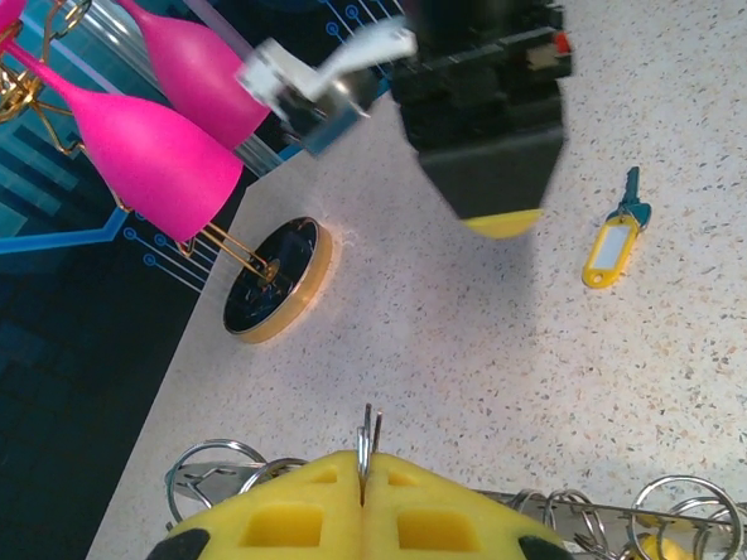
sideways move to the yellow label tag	137 mm to the right.
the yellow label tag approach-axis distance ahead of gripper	193 mm.
